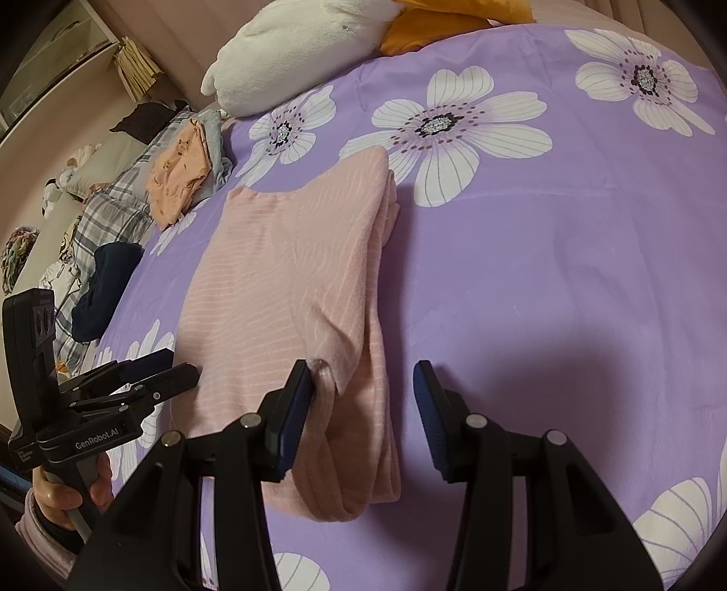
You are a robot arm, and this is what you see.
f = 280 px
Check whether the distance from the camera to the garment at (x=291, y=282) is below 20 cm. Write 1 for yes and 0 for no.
1
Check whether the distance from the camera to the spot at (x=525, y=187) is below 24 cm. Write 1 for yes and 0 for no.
1
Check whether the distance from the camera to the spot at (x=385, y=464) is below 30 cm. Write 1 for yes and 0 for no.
1
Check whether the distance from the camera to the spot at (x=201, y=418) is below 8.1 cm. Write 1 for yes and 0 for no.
0
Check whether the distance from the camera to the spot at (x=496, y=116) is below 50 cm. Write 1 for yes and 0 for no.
1
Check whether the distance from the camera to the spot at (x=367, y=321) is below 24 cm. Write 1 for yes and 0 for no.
1
